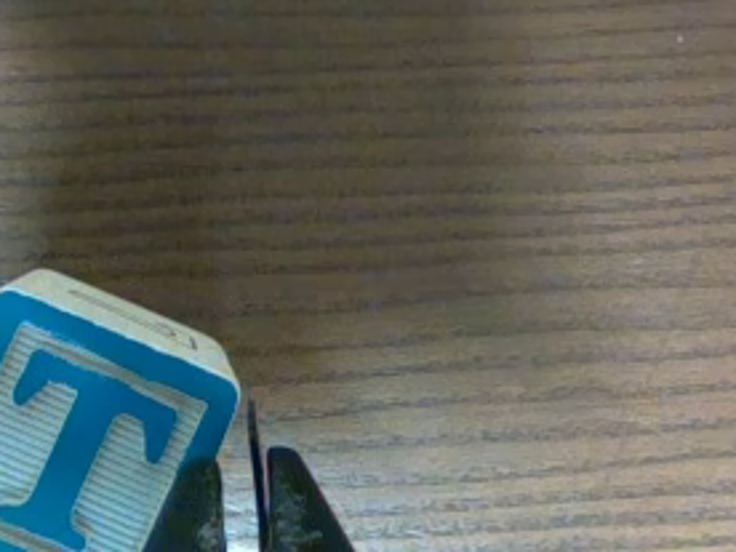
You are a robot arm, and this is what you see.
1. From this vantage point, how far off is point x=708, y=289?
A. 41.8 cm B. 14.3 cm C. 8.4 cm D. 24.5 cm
B.
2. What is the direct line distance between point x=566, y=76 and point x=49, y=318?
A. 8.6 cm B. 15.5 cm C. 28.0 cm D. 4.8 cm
A.
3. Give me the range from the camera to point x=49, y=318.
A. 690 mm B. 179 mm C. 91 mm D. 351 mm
C.
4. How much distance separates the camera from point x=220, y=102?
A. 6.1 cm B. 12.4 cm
B.
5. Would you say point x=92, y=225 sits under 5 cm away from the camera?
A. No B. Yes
A.
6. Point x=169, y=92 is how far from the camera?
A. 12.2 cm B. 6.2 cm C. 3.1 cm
A.
